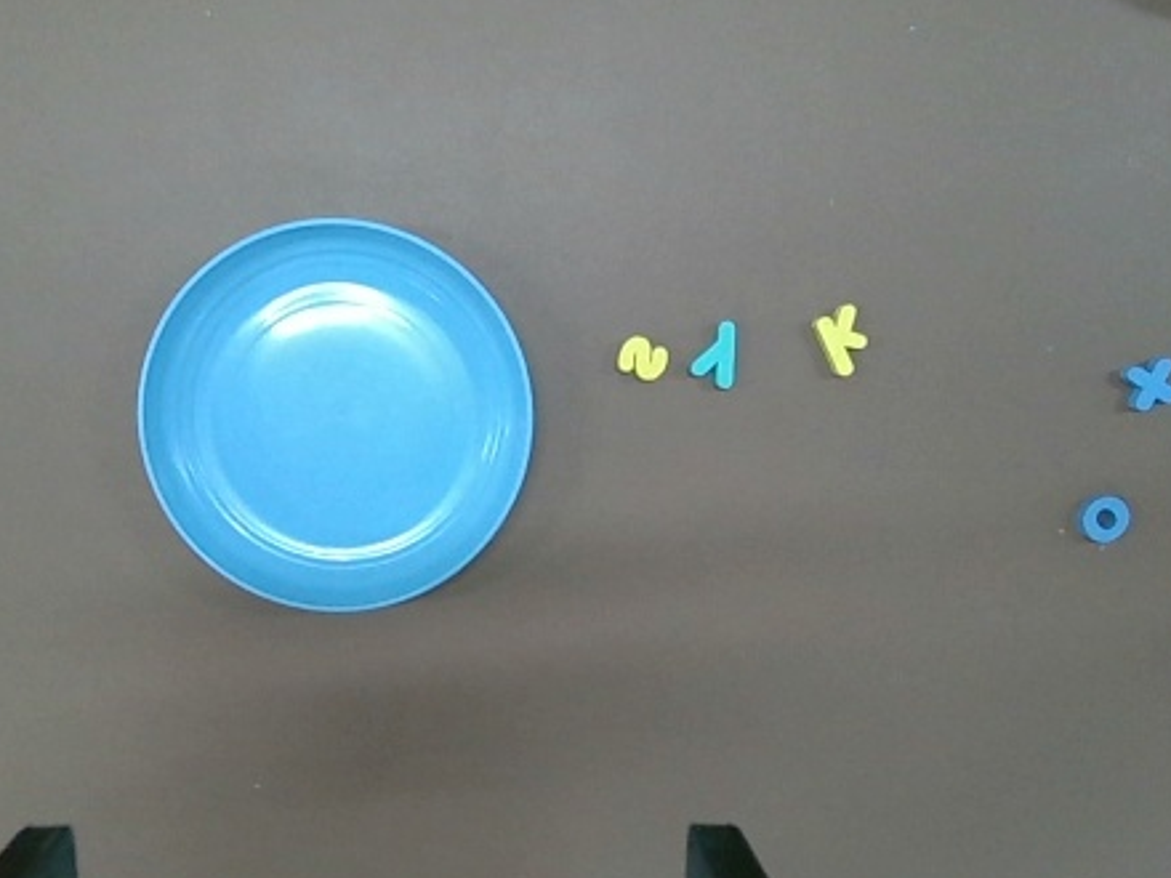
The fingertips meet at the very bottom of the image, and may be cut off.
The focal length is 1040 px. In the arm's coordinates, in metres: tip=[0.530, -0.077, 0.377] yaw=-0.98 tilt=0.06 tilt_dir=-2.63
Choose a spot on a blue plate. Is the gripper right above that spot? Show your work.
Blue plate: at (336, 411)
Spot straight below the gripper: (434, 470)
Offset right in the image: about -0.050 m
Offset up in the image: about 0.031 m
Image right, in the arm's axes = (cos(yaw), sin(yaw)) = (cos(-0.98), sin(-0.98)) = (0.557, -0.830)
Image up, in the arm's axes = (-sin(yaw), cos(yaw)) = (0.830, 0.557)
Move = offset right * image right + offset up * image up = -0.050 * (0.557, -0.830) + 0.031 * (0.830, 0.557) = (-0.002, 0.059) m
Goal = tip + move = (0.530, -0.077) + (-0.002, 0.059) = (0.528, -0.018) m
Distance to move = sqrt((-0.002)^2 + 0.059^2) = 0.059 m
Lined up (within 0.02 m)? 0.059 >= 0.02, so no
